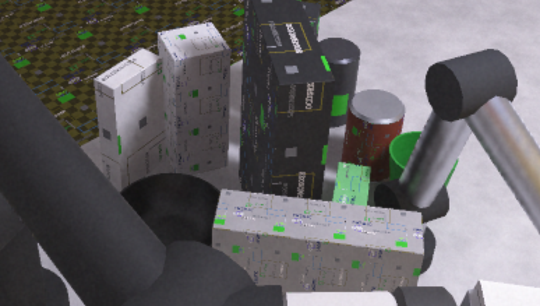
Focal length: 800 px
Operator: Estimate, in the real 3D scene, the distance from the box at pixel (131, 118) to the can at pixel (373, 130).
Robot: 313 millimeters
Operator: Need to know how much deeper the point at (461, 133) is than the point at (207, 256).
Robot: 292 millimeters
Operator: What's the camera-distance offset of the point at (16, 55) beyond the point at (200, 158)?
Robot: 1669 millimeters
Operator: Find the real distance, not the image one, between the point at (193, 217) and the point at (207, 256).
Robot: 517 millimeters
Operator: Does the can at pixel (373, 130) fall at a range of less than 400 millimeters from the camera?
Robot: no
Operator: Measure the straight-line distance from the point at (200, 158) to the point at (16, 55).
Robot: 1884 millimeters
